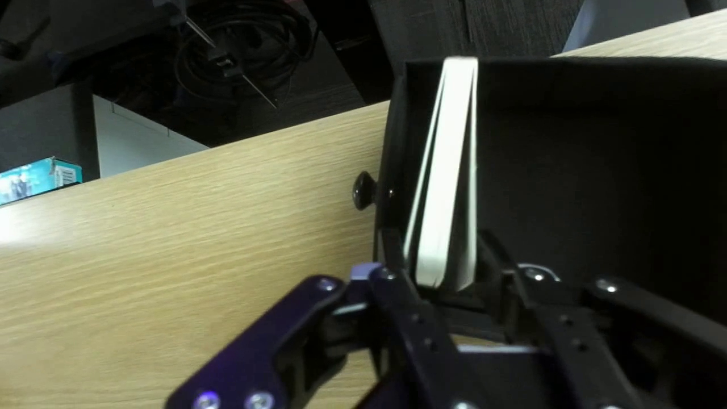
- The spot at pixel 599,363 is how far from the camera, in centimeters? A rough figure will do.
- 8 cm.
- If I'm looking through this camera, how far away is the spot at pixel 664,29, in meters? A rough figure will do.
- 0.25 m.
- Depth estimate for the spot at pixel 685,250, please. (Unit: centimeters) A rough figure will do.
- 23 cm.
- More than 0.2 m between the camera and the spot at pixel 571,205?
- Yes.
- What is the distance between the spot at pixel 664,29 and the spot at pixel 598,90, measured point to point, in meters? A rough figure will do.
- 0.07 m.
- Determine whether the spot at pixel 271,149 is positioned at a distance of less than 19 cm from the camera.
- No.
